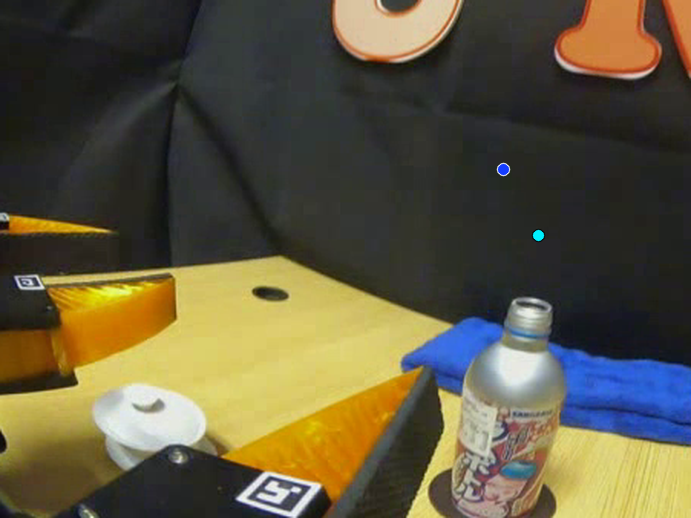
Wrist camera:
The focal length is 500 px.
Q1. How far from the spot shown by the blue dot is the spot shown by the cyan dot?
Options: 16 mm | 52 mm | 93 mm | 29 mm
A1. 93 mm

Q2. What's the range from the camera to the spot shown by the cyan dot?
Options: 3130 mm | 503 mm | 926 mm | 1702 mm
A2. 503 mm

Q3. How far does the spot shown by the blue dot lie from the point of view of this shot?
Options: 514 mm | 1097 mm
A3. 514 mm

